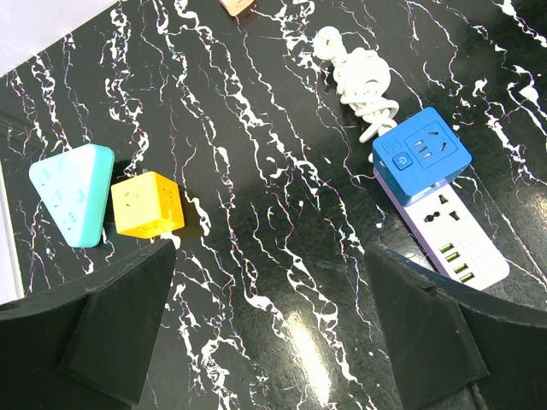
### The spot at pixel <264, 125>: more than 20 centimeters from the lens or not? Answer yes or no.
Yes

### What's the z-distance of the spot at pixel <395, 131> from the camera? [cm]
About 28.5 centimeters

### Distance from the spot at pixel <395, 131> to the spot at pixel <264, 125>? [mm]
About 184 millimeters

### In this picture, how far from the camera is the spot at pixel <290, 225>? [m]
About 0.388 meters

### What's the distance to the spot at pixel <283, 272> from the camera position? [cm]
About 37.9 centimeters

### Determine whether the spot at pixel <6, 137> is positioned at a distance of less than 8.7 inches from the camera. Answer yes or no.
No

